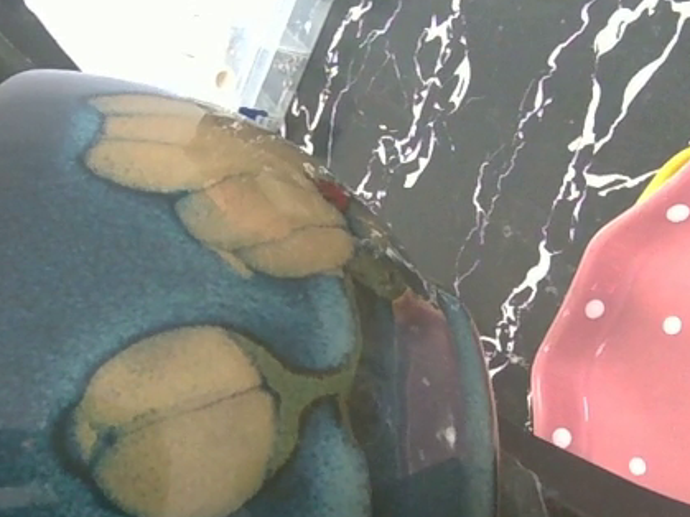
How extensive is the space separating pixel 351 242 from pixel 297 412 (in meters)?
0.024

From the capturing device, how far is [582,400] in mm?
258

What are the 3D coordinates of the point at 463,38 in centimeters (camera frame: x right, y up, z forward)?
(6.2, 11.7, 39.8)

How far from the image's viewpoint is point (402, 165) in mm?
430

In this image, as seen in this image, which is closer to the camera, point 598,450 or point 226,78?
point 598,450

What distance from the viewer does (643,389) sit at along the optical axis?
0.811ft

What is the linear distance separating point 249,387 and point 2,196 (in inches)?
1.26

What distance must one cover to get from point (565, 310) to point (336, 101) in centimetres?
27.4

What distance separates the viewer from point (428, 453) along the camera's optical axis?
0.083 metres

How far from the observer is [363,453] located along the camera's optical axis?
76mm

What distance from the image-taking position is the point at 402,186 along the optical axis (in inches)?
16.88

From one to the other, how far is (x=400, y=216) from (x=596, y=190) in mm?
128

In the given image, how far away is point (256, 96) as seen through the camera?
517 millimetres

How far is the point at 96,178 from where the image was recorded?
0.245 ft

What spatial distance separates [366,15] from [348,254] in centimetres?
41.3

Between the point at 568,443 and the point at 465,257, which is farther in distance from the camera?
the point at 465,257

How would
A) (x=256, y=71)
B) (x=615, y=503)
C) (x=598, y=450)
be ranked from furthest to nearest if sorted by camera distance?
(x=256, y=71)
(x=598, y=450)
(x=615, y=503)

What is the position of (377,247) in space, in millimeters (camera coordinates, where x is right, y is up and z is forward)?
(4, 1, 92)

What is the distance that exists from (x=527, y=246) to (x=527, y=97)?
7.2 cm

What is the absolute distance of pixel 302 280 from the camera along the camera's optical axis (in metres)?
0.079

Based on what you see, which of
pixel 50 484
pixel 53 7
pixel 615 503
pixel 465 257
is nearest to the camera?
pixel 50 484

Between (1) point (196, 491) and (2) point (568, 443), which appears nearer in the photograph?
(1) point (196, 491)

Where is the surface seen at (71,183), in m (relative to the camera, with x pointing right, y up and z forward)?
(-0.029, 0.008, 0.073)
